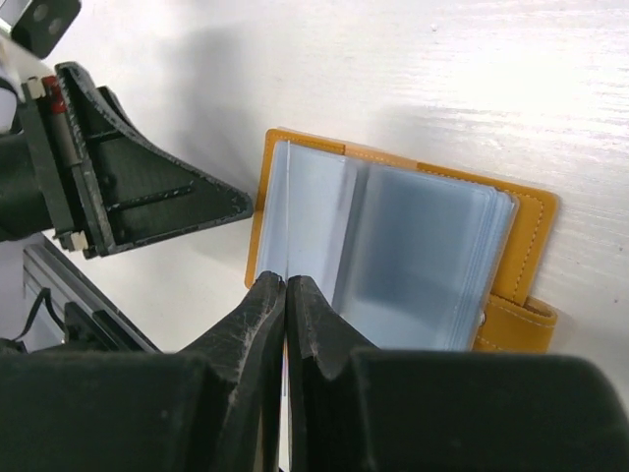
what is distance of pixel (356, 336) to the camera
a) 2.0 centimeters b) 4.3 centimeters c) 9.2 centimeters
c
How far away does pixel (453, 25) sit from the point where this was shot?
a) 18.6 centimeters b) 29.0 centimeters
a
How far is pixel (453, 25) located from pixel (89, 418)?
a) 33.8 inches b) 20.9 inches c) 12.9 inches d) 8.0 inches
d
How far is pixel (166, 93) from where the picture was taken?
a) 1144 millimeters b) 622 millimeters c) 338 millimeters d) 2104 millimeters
c
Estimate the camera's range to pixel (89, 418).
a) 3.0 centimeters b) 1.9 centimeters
a
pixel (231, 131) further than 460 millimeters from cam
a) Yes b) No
b
